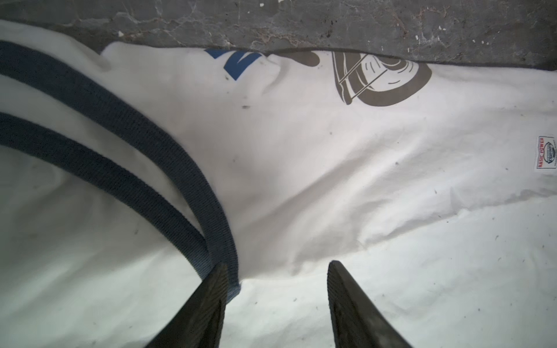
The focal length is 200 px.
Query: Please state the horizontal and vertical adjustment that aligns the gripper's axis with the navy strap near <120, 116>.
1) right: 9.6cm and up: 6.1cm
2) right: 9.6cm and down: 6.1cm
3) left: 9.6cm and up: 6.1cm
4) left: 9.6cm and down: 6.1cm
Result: 3
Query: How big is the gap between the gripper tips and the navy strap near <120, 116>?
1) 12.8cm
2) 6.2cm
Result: 1
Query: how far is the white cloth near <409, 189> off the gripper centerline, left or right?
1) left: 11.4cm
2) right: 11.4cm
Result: 2
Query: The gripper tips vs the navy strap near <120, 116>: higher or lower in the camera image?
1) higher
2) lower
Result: 2
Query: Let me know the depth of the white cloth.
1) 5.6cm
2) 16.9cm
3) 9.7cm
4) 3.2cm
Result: 2
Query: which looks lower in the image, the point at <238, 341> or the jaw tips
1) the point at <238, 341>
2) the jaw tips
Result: 1
